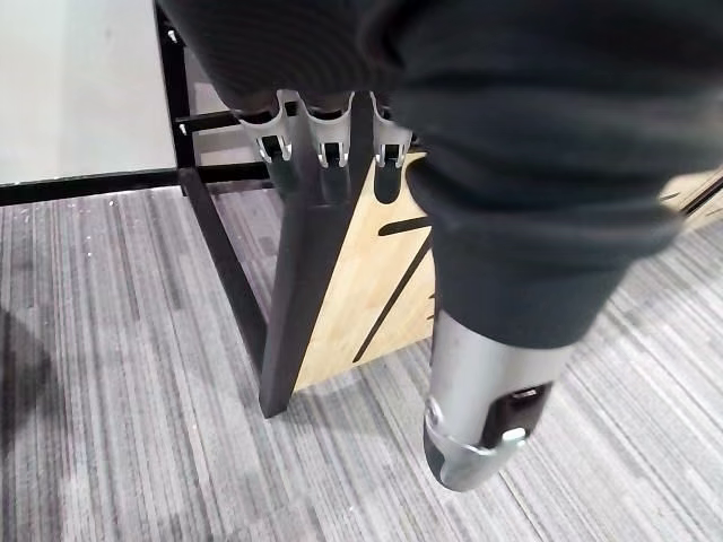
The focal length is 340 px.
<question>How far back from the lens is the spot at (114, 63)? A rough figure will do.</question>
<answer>It's about 30 in away.</answer>
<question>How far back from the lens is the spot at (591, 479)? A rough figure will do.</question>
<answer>It's about 27 in away.</answer>
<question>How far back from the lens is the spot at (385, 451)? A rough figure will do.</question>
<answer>It's about 26 in away.</answer>
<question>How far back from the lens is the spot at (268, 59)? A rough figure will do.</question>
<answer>It's about 3 in away.</answer>
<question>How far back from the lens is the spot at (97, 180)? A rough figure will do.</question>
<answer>It's about 36 in away.</answer>
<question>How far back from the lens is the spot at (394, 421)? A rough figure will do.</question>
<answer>It's about 27 in away.</answer>
